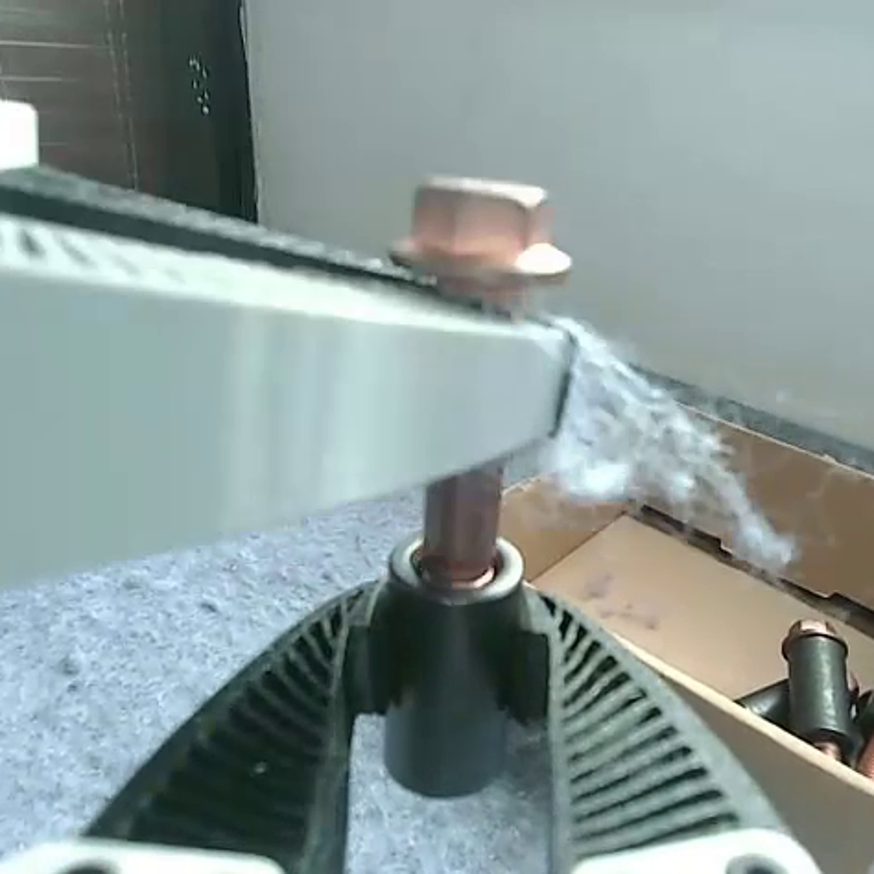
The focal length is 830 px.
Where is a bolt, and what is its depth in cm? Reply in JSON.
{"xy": [815, 653], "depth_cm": 26.5}
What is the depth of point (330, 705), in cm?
9.7
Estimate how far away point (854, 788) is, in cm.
20.6
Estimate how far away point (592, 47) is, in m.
0.494
